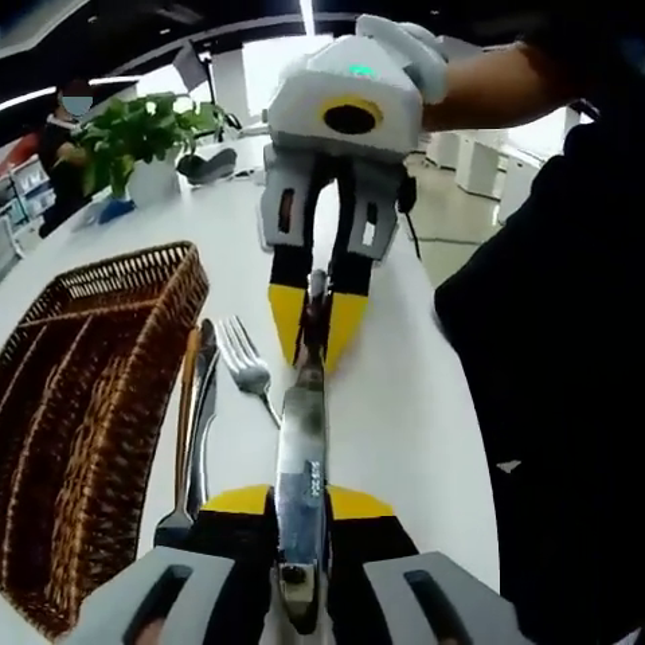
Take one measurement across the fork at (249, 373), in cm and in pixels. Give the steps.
Physical size ≈ 2.7 cm
Endpoints: (236, 381), (267, 365)
Size in pixels = √((267 − 236)² + (381 − 365)²) = 35 px
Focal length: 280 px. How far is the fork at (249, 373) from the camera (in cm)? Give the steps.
Distance from the camera = focal length × physical size ÷ size in pixels = 280 × 2.7 ÷ 35 = 21.6 cm
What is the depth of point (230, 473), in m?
0.164
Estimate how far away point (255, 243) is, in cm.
34.5
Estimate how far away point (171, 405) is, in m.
0.196
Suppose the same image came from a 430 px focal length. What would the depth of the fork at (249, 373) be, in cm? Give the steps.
Distance from the camera = focal length × physical size ÷ size in pixels = 430 × 2.7 ÷ 35 = 33.2 cm
